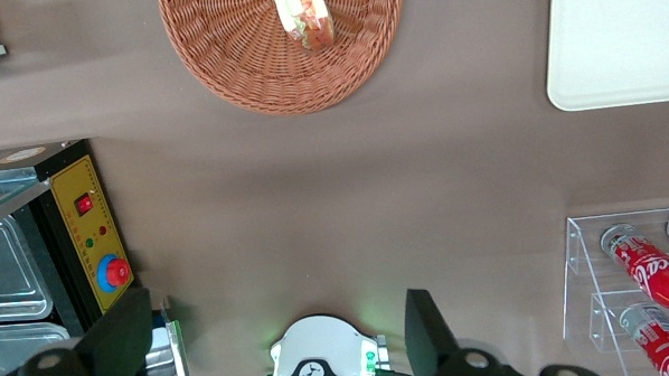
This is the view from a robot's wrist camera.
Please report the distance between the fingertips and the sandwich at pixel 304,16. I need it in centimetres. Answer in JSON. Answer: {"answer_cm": 35.3}
